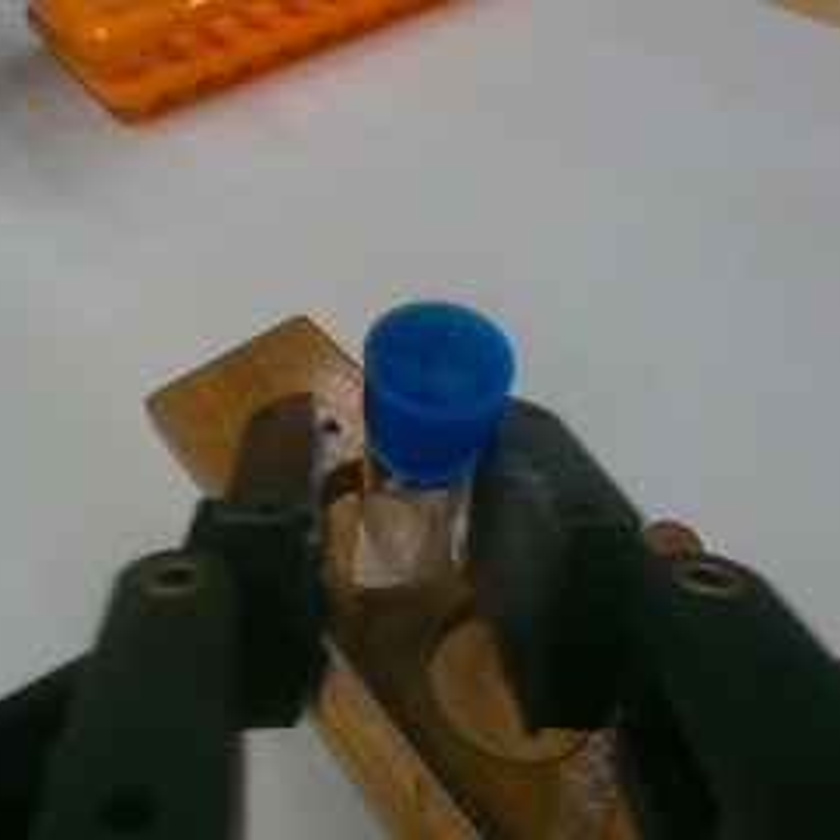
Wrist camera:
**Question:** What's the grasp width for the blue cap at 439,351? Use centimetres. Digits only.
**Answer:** 1.3

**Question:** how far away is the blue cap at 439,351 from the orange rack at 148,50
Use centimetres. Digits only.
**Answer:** 33.6

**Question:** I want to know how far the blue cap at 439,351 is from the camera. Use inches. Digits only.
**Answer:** 2.9

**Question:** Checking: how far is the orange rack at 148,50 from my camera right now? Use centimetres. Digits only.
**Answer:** 35.2

